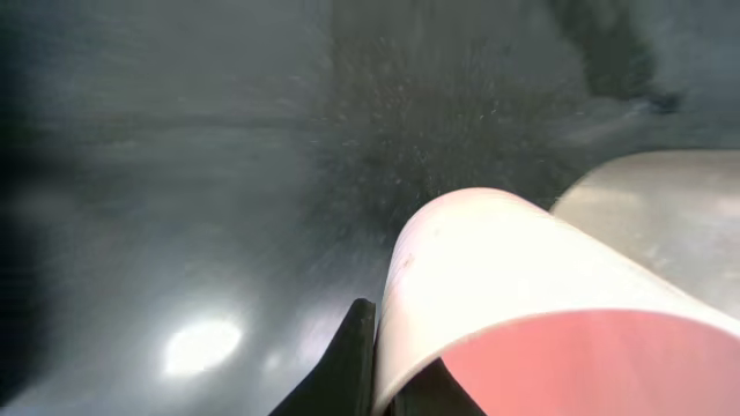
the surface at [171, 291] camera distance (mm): 178
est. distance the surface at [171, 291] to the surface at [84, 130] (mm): 84
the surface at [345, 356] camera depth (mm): 73
